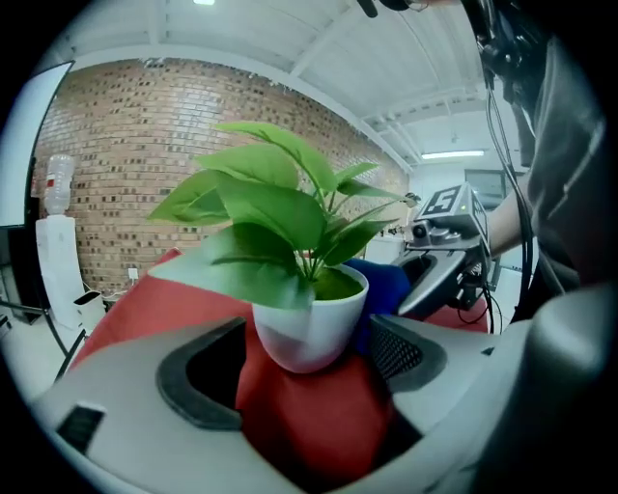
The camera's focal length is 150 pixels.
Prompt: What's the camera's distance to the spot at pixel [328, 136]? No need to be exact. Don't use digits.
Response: One hundred eighty-seven centimetres

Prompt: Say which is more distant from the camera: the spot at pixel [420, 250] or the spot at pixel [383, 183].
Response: The spot at pixel [383, 183]

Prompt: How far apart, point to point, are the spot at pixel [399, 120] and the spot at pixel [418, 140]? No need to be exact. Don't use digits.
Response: Ninety-seven centimetres

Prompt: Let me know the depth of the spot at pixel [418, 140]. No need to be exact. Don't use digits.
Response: Two hundred fifty-three centimetres

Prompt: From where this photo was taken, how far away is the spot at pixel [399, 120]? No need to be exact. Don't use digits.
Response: Two hundred three centimetres

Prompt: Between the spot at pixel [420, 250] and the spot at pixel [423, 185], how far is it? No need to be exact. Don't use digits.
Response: Four hundred sixty-three centimetres

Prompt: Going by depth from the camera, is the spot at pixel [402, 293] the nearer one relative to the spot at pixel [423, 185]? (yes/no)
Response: Yes

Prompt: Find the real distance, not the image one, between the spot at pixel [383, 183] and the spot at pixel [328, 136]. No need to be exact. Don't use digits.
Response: One hundred sixty-six centimetres

